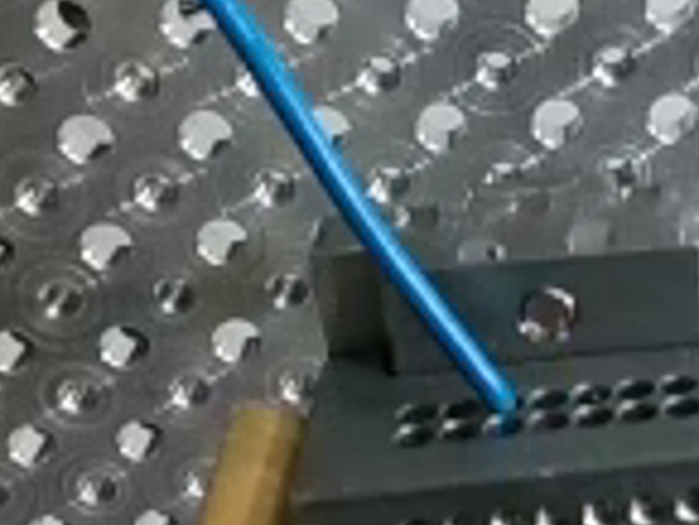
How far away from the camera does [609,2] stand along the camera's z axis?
0.236m

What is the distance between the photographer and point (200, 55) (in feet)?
0.813

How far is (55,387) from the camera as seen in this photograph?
10.97 inches

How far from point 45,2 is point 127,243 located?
4.4cm

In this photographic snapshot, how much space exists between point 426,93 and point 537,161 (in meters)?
0.023

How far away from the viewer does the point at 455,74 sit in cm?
24.4

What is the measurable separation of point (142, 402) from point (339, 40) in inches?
3.13

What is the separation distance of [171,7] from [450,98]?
0.048 m

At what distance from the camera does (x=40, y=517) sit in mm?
291

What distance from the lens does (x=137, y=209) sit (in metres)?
0.261

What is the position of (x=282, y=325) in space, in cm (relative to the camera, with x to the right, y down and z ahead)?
(-1.2, 1.1, 26.8)

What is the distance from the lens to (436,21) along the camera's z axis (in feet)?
0.792

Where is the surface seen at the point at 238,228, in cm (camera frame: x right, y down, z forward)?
(-1.9, -0.6, 26.2)

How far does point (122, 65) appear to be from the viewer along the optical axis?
25.1 cm

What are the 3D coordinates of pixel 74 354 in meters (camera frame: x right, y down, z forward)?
(-0.049, 0.016, 0.275)

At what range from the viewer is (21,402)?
0.921 feet
